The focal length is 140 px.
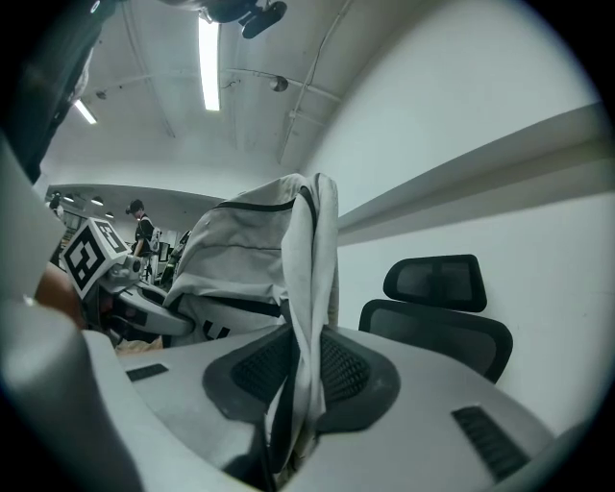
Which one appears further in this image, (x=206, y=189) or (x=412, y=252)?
(x=206, y=189)

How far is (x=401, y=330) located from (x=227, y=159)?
3115mm

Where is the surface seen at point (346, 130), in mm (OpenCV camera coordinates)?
(335, -1029, 1052)

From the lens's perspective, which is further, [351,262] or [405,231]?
[351,262]

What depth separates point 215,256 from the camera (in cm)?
16.0

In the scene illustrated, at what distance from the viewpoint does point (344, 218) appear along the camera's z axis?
0.95 metres

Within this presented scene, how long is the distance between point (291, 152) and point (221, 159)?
1.27 meters

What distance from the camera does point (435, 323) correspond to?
32.7 cm

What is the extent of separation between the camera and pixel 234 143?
215.9 cm

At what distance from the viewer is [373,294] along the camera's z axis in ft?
2.38

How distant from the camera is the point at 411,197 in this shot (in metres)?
0.56

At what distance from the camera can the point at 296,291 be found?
0.323ft

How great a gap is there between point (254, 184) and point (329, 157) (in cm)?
153.2

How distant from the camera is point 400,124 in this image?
0.50 meters

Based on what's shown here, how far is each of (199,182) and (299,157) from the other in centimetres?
175.7

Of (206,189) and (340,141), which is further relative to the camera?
(206,189)

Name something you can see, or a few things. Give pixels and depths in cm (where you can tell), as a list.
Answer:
- chair (437,308): 34.0 cm
- bag (258,258)

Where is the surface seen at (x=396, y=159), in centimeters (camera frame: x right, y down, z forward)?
(39.0, -38.7, 52.9)
